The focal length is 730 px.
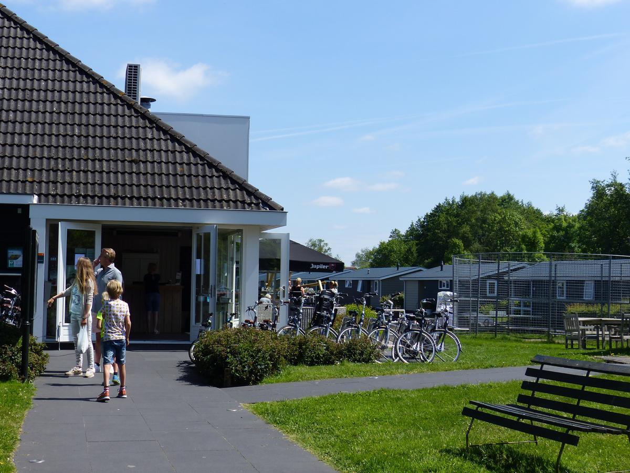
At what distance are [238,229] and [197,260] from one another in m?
1.07

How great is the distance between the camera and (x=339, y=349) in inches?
494

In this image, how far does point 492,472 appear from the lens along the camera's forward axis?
581 cm

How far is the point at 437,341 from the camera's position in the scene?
45.8 ft

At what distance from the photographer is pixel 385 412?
8258 mm

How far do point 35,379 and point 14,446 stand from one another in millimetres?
4149

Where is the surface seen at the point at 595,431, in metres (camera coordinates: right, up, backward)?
(2.12, -1.48, -5.50)

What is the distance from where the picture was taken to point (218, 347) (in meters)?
10.6

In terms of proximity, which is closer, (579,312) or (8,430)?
(8,430)

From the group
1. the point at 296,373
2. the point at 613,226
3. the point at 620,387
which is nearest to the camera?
the point at 620,387

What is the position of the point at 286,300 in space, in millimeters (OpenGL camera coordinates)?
(-626, -1395, -15875)

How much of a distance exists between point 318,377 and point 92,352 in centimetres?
338

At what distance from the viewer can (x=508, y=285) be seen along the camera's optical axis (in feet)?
72.3

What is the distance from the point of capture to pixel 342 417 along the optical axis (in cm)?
797

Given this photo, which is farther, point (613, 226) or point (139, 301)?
point (613, 226)

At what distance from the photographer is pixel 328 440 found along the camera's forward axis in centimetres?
696

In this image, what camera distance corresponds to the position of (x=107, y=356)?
9117 millimetres

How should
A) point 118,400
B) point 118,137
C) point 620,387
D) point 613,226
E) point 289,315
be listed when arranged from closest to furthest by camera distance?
point 620,387
point 118,400
point 118,137
point 289,315
point 613,226

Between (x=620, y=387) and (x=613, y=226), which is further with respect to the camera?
(x=613, y=226)

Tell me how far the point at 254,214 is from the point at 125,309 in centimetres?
578

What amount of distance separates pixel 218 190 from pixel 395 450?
9.72 metres

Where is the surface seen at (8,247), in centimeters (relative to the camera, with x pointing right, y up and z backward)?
(-618, -22, -1465)

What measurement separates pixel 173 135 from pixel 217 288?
3836 mm
